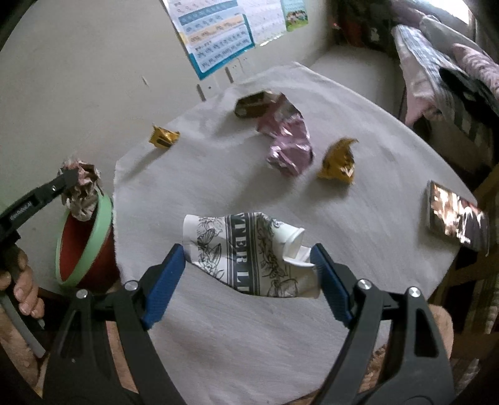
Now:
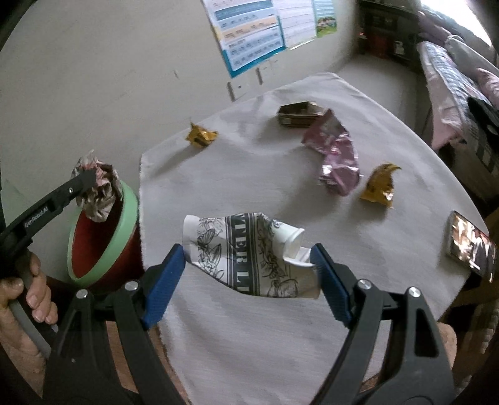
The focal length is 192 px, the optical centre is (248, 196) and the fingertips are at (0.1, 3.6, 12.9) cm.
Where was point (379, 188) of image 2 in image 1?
[336, 164]
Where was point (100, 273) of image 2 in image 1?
[82, 273]
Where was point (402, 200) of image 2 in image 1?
[366, 174]
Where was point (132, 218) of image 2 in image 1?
[106, 220]
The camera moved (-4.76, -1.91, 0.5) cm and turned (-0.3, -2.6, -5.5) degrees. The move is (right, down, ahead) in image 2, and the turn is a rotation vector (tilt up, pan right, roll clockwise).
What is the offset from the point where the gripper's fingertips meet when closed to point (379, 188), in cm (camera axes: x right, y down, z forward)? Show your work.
Same point in image 1: (336, 164)
Lens distortion: too large to triangulate
Estimated depth ≈ 20.1 cm
Right of the camera ≈ 16.7 cm
Down from the camera ≈ -1.0 cm
From the fingertips = (right, down, depth) − fingertips = (16.7, -1.0, 20.1) − (0.1, 3.6, 12.9) = (16.6, -4.6, 7.2) cm
Is that point where the fingertips would close? no
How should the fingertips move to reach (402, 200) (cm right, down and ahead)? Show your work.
Same point in image 1: (366, 174)
Lens distortion: too large to triangulate
Estimated depth ≈ 20.5 cm
Right of the camera ≈ 21.8 cm
Down from the camera ≈ 0.6 cm
From the fingertips = (right, down, depth) − fingertips = (21.8, 0.6, 20.5) − (0.1, 3.6, 12.9) = (21.7, -3.0, 7.6) cm
Is that point where the fingertips would close? no
